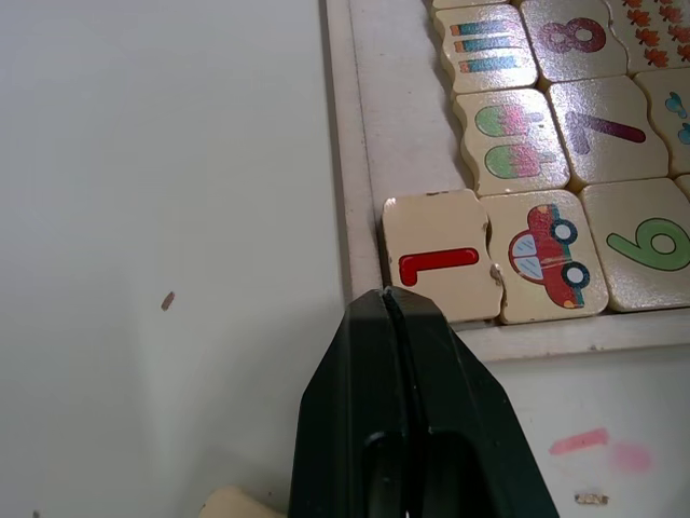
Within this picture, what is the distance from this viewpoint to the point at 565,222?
11.5 centimetres

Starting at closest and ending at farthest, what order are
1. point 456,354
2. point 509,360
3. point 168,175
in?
point 456,354 < point 509,360 < point 168,175

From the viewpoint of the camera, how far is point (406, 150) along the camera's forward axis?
0.420 feet

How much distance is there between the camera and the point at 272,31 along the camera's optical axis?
15.2 centimetres

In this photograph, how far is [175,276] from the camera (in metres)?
0.12

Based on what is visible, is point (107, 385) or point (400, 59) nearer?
point (107, 385)

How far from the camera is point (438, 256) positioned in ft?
0.37

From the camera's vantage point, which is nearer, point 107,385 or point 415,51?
point 107,385

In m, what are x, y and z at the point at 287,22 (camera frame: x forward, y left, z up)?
(0.153, 0.021, 0.085)

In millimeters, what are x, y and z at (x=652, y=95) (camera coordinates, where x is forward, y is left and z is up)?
(129, -94, 50)

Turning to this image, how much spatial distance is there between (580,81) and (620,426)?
10.0 cm

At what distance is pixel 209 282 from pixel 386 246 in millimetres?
50

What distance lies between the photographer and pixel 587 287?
10.9cm

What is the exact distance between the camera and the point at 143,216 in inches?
5.04

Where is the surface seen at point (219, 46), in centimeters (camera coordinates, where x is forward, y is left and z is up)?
(15.1, 4.5, 7.5)

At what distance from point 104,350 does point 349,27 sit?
0.422 ft

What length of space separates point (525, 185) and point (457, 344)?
0.213 ft

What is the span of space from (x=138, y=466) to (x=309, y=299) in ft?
0.19

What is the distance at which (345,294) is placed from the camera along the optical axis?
0.380 ft

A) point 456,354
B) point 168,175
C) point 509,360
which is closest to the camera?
point 456,354

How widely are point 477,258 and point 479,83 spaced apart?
0.193ft

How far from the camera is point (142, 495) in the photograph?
0.333ft

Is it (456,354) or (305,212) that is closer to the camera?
(456,354)
